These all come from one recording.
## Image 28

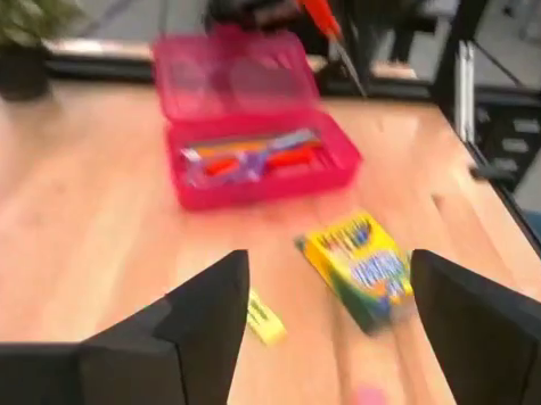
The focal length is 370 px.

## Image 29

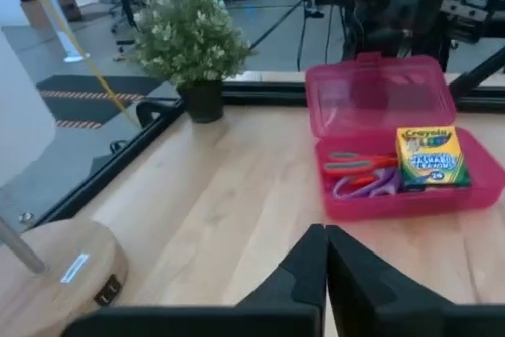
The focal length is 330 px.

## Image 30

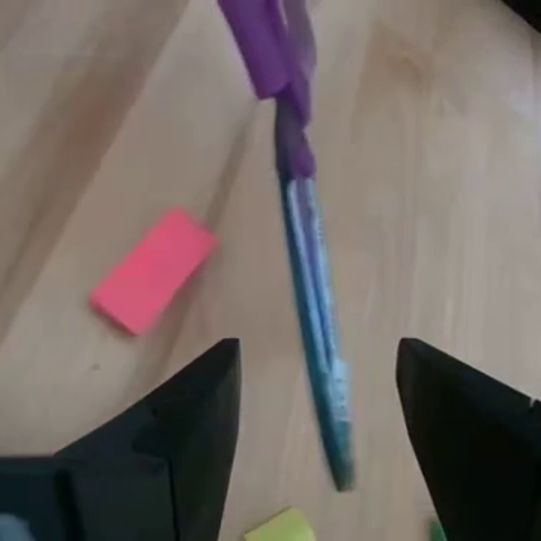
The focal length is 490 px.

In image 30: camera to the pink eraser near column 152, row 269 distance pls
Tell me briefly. Depth: 15.8 cm.
